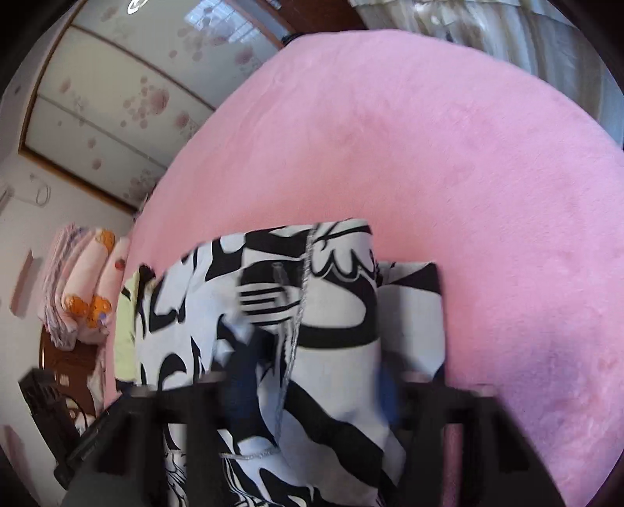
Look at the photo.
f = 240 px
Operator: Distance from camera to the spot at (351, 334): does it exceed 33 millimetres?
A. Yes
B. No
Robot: A
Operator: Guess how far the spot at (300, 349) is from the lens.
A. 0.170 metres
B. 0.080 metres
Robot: B
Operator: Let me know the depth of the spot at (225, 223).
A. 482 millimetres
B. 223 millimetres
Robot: B
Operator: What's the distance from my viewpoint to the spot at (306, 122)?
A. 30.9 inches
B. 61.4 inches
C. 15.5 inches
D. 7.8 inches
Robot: D
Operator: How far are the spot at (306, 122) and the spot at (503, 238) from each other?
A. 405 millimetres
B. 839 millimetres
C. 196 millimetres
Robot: C
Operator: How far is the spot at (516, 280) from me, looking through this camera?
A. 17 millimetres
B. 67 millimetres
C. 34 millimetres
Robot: B
